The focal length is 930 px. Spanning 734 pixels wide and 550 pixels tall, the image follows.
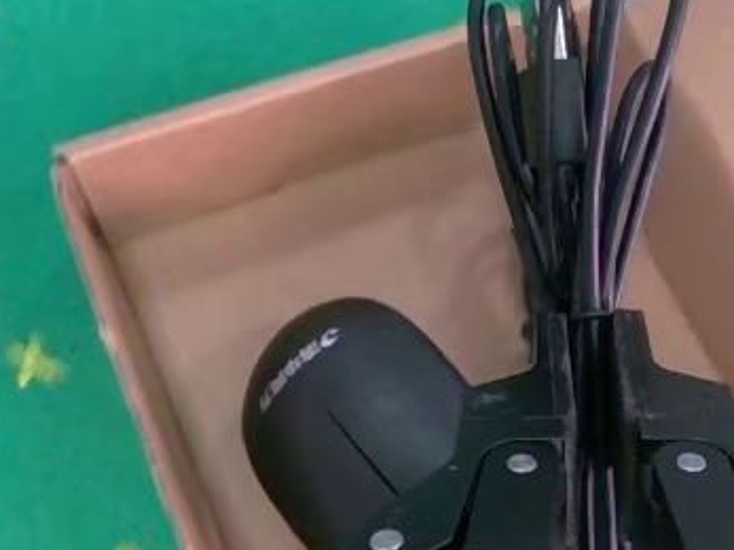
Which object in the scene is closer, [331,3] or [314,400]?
[314,400]

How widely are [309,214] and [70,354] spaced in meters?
0.079

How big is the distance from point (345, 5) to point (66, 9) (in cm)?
8.6

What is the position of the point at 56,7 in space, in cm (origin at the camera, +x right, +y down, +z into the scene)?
(-9.4, -8.3, 31.5)

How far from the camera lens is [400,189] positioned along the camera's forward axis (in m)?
0.291

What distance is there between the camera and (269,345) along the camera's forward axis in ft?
0.877

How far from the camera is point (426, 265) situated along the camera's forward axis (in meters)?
0.284

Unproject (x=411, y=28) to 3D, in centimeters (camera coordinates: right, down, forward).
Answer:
(1.6, -8.1, 31.5)

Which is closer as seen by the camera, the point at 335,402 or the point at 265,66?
the point at 335,402

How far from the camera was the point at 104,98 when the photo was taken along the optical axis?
12.04 inches

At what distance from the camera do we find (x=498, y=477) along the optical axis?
109 millimetres

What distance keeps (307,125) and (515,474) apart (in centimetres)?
17.5

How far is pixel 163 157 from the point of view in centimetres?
25.7

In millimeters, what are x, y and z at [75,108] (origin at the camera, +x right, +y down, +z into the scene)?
(-86, -50, 305)

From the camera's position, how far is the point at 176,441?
25.7cm

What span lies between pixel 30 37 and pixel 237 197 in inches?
3.37

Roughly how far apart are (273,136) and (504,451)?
0.168 metres

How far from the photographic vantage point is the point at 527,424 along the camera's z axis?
12.2 centimetres

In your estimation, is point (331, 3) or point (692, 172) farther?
point (331, 3)

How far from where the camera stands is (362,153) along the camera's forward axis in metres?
0.289

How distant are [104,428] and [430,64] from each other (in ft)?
0.451
